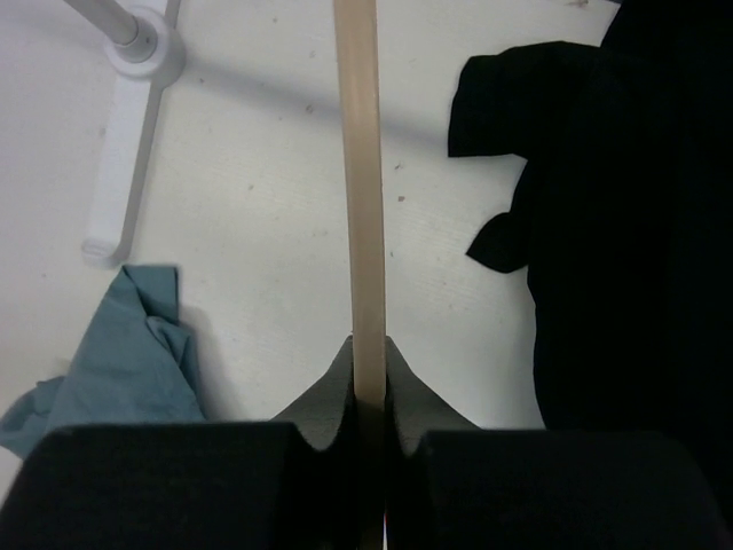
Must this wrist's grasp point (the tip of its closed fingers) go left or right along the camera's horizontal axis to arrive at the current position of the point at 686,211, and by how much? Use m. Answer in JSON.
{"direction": "right", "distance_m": 0.170}

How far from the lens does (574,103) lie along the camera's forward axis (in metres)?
0.307

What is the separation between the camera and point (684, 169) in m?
0.249

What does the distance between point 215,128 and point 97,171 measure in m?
0.103

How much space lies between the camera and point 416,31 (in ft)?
1.229

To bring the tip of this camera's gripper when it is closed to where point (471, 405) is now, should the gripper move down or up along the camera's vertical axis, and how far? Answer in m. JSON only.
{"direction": "down", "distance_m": 0.087}

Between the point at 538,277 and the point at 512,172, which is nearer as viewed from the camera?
the point at 538,277

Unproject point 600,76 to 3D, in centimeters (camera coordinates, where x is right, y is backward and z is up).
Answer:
(14.8, -29.3, 13.5)

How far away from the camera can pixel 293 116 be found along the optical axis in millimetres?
382

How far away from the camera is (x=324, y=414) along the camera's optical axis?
86 mm

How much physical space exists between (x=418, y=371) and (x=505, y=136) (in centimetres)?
20.6

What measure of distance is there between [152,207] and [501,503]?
42.2cm

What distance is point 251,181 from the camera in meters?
0.386

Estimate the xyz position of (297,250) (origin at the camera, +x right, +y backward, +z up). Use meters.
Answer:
(-0.067, -0.386, 0.027)

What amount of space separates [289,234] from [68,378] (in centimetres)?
21.4

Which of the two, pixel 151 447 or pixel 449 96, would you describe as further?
pixel 449 96

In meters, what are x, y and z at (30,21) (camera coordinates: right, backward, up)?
(-0.302, -0.390, 0.228)

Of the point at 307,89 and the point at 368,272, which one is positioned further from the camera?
the point at 307,89

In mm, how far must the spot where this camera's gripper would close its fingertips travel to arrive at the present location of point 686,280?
185

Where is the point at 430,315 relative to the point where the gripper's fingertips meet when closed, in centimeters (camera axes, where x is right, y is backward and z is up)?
(4.8, -23.4, -1.1)

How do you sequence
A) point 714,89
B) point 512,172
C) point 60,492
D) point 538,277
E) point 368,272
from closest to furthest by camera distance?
point 60,492 < point 368,272 < point 714,89 < point 538,277 < point 512,172

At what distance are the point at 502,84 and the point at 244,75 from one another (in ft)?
0.706

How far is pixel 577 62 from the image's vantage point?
1.038 ft

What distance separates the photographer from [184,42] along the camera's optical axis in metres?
0.385

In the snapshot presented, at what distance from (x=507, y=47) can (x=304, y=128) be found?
183 mm

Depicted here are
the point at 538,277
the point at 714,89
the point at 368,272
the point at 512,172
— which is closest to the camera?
the point at 368,272

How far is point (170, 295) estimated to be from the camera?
387 mm
